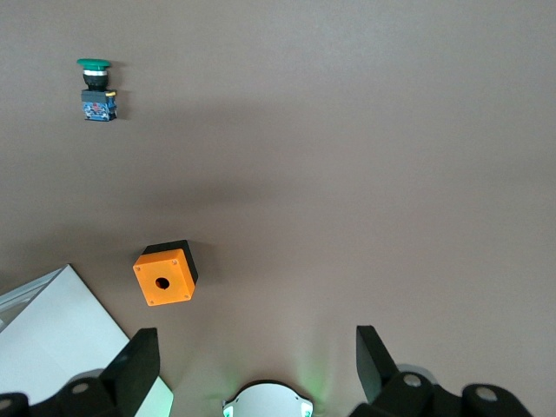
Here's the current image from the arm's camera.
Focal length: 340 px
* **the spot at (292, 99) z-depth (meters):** 0.482
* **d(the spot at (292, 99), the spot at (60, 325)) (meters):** 0.483
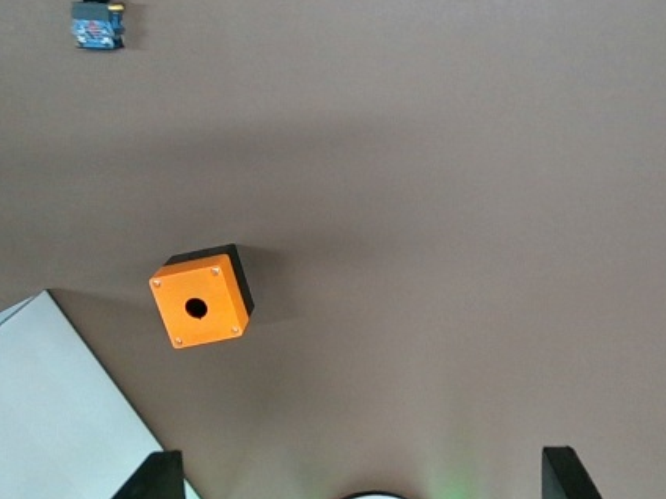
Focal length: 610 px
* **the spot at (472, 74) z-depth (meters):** 0.571
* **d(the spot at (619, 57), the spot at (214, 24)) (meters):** 0.386
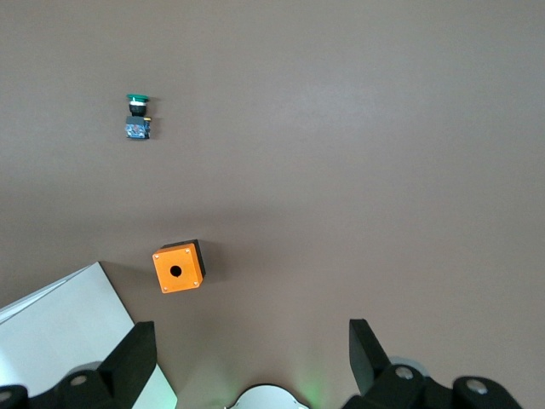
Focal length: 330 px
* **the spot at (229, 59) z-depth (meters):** 0.603
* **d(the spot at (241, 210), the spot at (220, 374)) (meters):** 0.369
